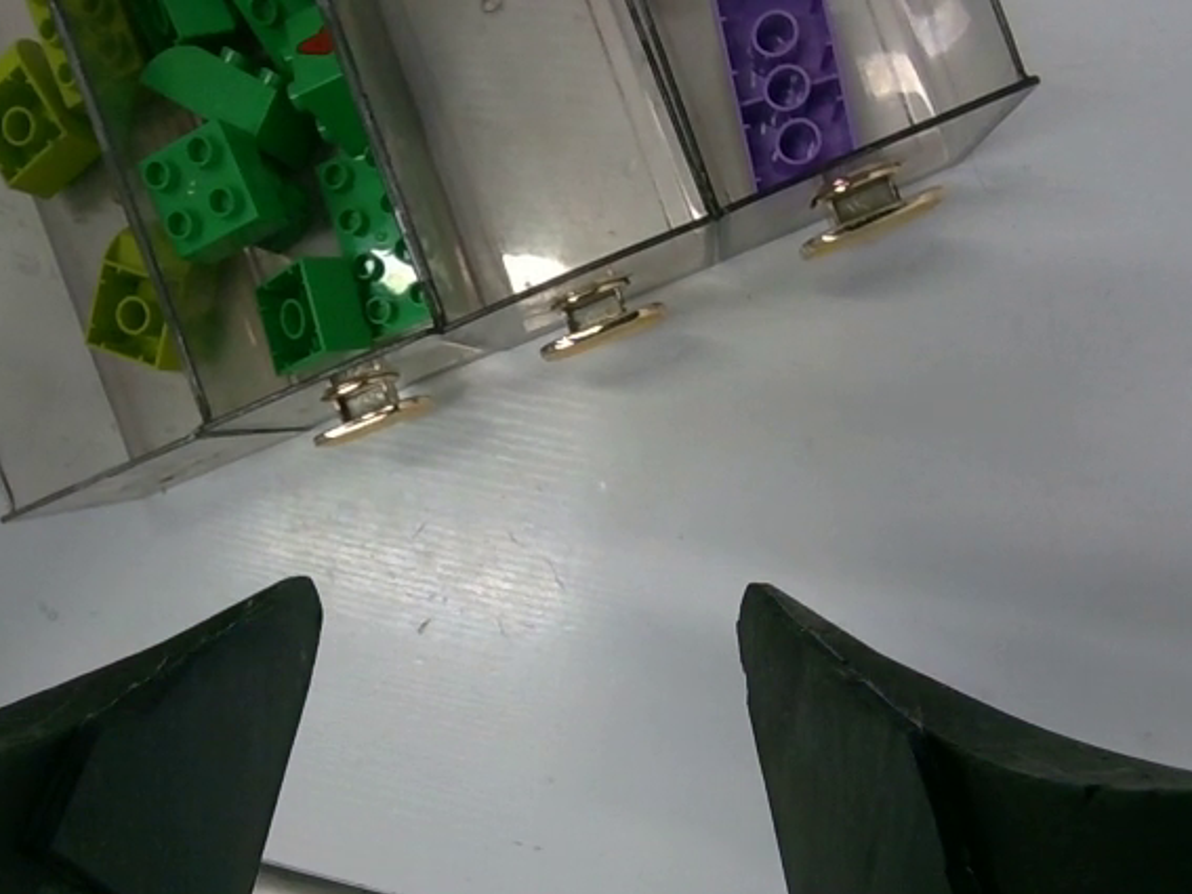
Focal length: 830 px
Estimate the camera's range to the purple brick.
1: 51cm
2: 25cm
2
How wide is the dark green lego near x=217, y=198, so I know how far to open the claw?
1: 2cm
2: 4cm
2
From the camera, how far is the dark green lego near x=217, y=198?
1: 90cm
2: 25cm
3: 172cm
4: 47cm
2
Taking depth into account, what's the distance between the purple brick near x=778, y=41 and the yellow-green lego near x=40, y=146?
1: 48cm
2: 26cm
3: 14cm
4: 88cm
2
